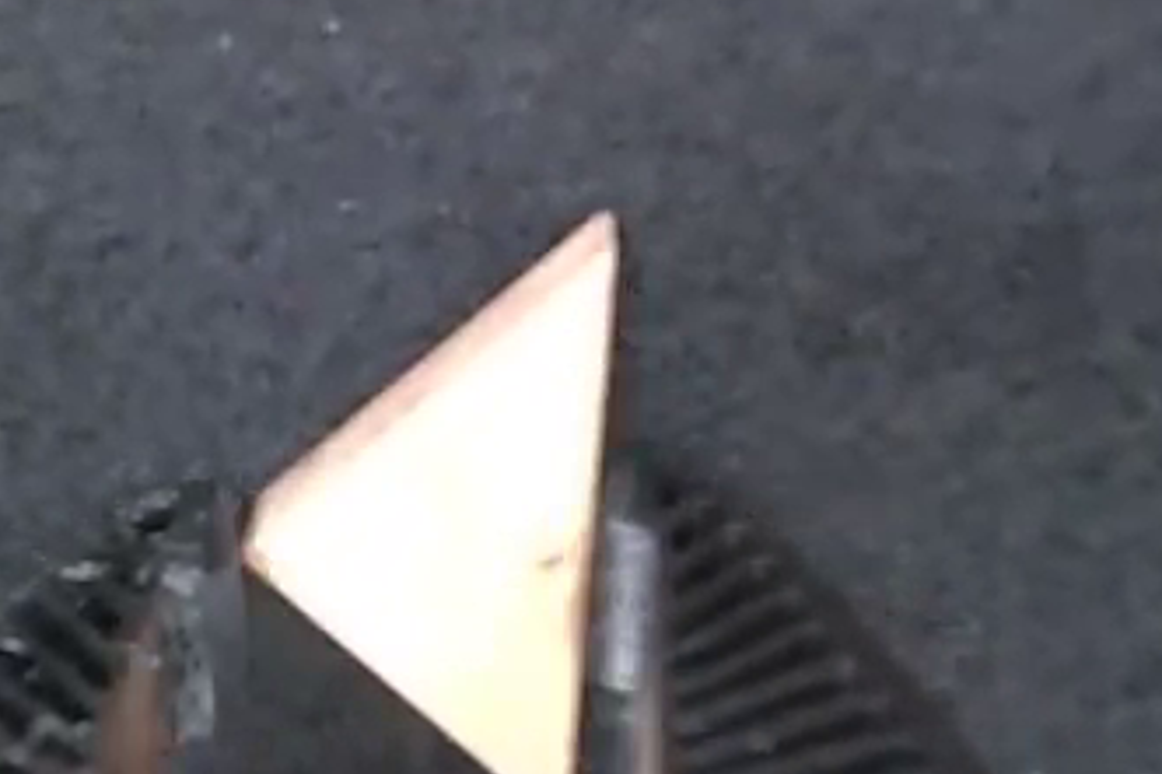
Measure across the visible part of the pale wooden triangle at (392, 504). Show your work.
Actual span ≈ 2.4 cm
Opposite edges: (262, 493), (593, 522)
Apparent span = √((593 - 262)² + (522 - 493)²) = 332 px
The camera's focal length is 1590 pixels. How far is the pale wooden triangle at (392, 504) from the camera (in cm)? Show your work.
Distance from the camera = focal length × actual span / apparent span = 1590 × 2.4 / 332 = 11.5 cm
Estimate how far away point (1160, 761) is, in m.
0.123
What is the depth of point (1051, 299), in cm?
10.5
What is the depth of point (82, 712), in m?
0.101
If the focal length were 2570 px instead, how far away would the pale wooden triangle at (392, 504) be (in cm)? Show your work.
Distance from the camera = focal length × actual span / apparent span = 2570 × 2.4 / 332 = 18.6 cm
